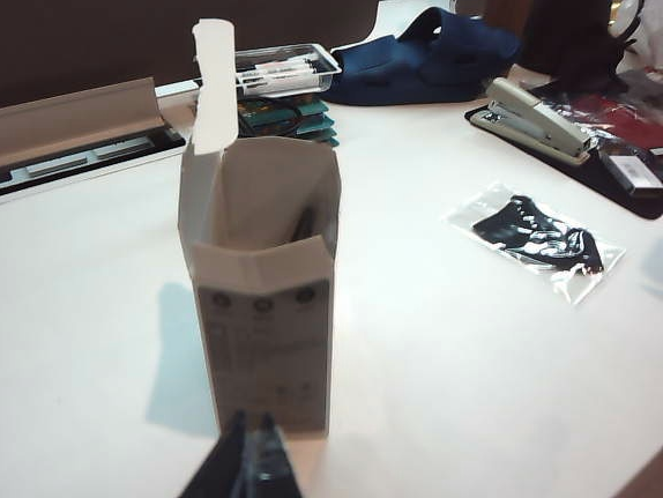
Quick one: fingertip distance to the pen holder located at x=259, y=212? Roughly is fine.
12 inches
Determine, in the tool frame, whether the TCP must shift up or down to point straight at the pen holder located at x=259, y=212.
down
